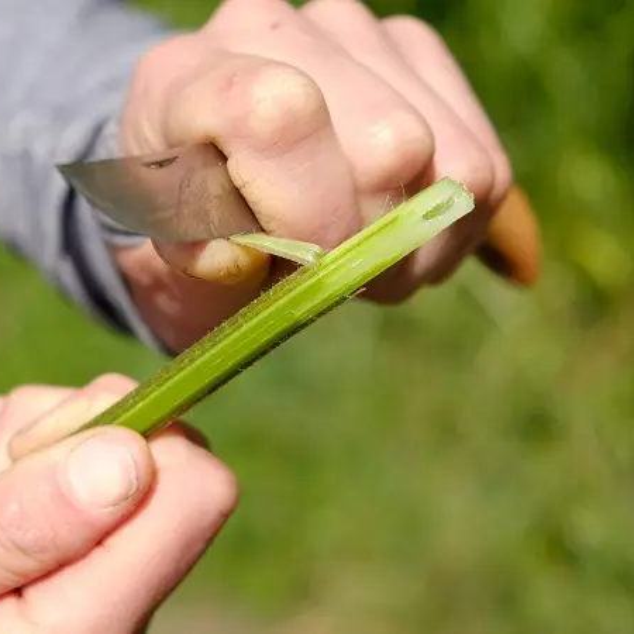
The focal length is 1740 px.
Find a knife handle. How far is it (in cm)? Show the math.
Location: (513, 241)
Edges: (513, 185), (514, 283)
Size in pixels = √((514 - 513)² + (283 - 185)²) = 98 px
True size ≈ 3.6 cm
Depth = focal length · true size / size in pixels = 1740 · 3.6 / 98 = 63.9 cm
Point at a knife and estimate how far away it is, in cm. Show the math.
Location: (223, 210)
Edges: (66, 181), (536, 244)
Size in pixels = √((536 - 66)² + (244 - 181)²) = 474 px
True size ≈ 15.6 cm
Depth = focal length · true size / size in pixels = 1740 · 15.6 / 474 = 57.3 cm
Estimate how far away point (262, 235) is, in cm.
55.3
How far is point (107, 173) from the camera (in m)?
0.58
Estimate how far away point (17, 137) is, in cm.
75.6
